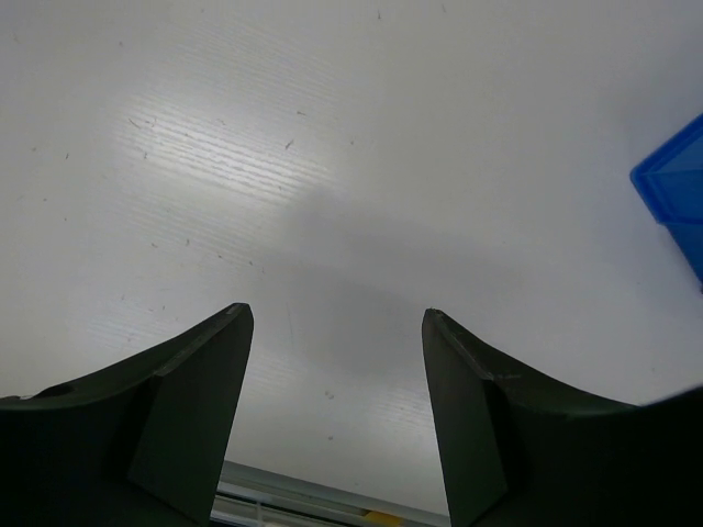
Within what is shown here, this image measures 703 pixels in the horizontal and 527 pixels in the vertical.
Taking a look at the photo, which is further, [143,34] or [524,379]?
[143,34]

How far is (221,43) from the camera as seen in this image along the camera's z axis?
1.051 feet

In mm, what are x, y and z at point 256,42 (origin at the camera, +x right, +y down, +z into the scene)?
(-72, -170, 323)

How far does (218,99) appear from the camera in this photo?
0.326m

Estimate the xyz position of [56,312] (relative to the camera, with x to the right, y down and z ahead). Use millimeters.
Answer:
(-233, 35, 337)

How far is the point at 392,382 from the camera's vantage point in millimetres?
376

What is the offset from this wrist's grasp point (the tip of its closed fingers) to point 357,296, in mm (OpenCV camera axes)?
(11, 8, 211)

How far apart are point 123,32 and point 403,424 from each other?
38.4cm

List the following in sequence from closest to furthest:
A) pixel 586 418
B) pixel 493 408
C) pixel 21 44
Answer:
pixel 586 418
pixel 493 408
pixel 21 44

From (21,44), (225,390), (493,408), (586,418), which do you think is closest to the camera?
(586,418)

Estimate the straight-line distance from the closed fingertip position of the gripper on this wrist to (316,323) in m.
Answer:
0.214

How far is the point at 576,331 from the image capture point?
38.6 cm

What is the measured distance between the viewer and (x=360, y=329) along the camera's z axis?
365 millimetres

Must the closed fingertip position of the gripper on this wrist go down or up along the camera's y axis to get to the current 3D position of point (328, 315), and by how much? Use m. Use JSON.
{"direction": "down", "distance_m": 0.023}

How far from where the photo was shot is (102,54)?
1.028ft

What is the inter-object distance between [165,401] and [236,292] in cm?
27.1

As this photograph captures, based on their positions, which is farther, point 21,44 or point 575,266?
point 575,266

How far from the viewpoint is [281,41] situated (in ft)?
1.065

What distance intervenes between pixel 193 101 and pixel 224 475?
312 millimetres

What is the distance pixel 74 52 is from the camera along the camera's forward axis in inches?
12.25

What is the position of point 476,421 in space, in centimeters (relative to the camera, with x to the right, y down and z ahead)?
(2.4, 3.0, 8.3)

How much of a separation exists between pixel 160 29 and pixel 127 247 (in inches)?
6.50

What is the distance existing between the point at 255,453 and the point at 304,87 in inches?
12.09

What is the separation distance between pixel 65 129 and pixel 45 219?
0.229 feet

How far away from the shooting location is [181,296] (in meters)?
0.346

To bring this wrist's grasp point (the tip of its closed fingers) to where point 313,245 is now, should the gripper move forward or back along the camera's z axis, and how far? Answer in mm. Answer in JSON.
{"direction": "forward", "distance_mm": 201}

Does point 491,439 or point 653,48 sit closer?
point 491,439
